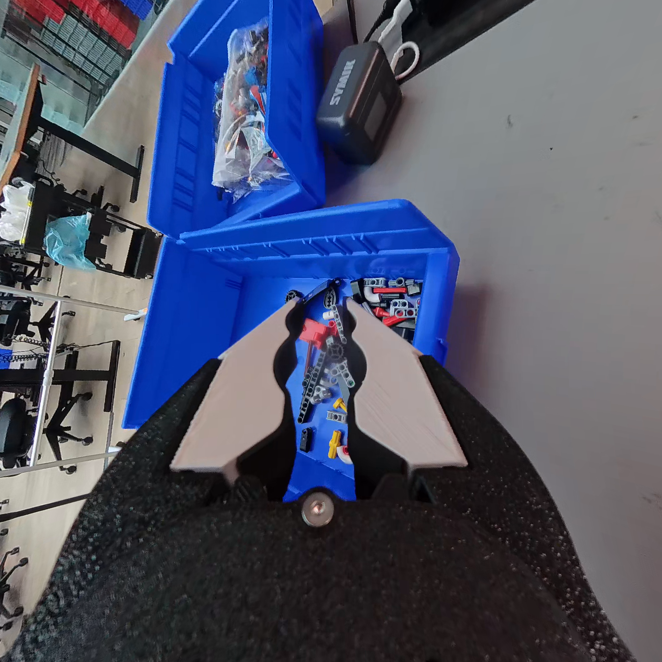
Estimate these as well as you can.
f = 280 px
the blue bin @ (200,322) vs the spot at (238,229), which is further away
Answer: The blue bin @ (200,322)
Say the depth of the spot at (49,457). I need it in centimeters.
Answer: 272.4 cm
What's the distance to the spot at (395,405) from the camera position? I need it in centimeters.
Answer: 7.8 cm
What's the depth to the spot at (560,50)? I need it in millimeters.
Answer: 208 mm
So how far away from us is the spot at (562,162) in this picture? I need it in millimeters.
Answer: 198 mm
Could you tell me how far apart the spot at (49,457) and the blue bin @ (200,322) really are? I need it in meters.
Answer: 3.748 m
